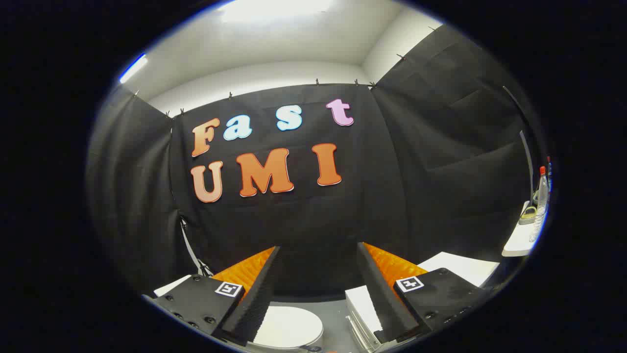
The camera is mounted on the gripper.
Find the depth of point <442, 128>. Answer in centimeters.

74.5 centimeters

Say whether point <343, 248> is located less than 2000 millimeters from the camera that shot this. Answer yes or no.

yes

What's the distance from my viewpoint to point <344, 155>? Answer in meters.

1.164 meters

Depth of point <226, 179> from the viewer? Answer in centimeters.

106.0 centimeters

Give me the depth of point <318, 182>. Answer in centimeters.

112.2 centimeters

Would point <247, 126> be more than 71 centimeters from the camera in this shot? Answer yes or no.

yes

